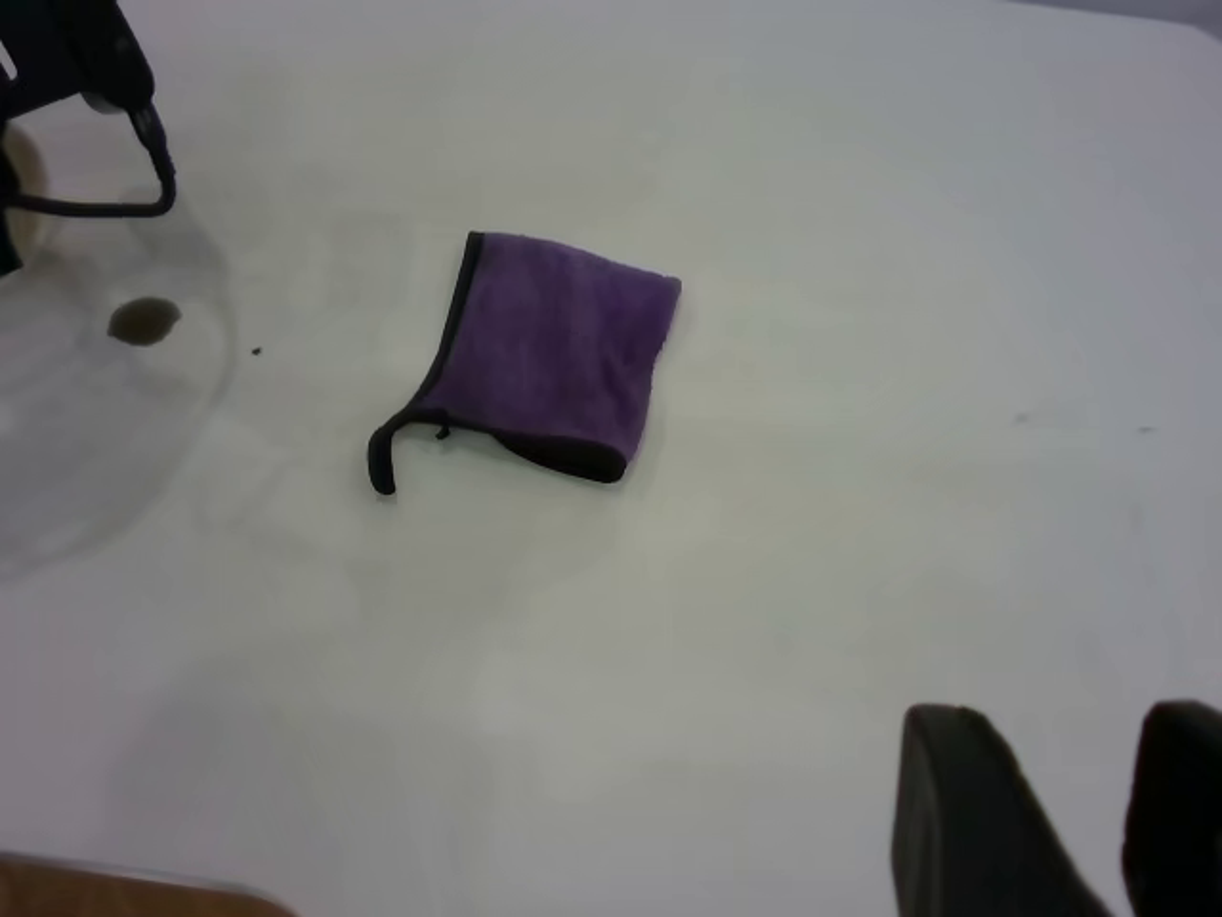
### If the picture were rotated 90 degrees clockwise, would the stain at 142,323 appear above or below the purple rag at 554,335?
Above

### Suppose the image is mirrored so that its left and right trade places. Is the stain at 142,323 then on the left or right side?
Right

